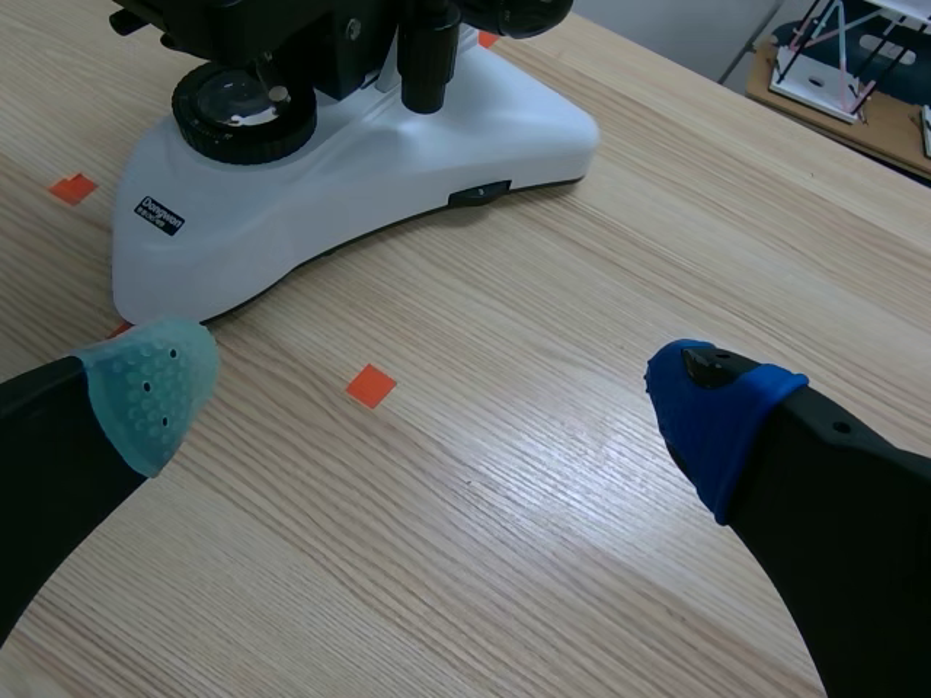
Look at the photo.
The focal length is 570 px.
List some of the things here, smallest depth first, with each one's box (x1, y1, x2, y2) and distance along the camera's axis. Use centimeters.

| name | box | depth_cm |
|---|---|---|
| white microscope | [111, 0, 598, 324] | 27.3 |
| orange tape square | [346, 364, 397, 409] | 29.9 |
| orange tape square | [48, 173, 97, 205] | 32.9 |
| white metal frame | [770, 0, 931, 124] | 100.0 |

